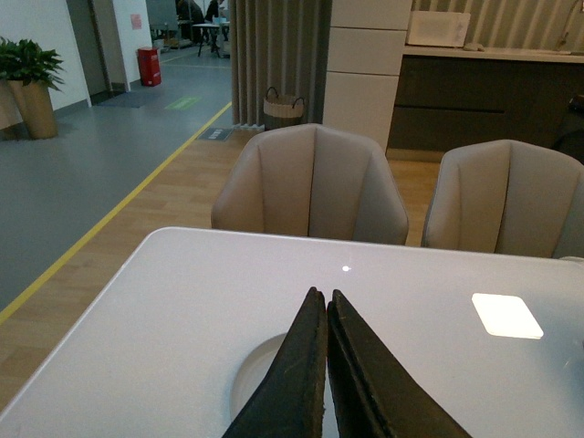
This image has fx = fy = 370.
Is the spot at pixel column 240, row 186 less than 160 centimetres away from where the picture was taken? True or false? True.
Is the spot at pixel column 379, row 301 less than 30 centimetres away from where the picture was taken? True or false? False.
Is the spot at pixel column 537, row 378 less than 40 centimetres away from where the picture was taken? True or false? False.
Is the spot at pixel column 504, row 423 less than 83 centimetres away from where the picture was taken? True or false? True.
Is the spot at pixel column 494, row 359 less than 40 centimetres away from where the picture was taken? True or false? False.
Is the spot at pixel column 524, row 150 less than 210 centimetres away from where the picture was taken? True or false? True.
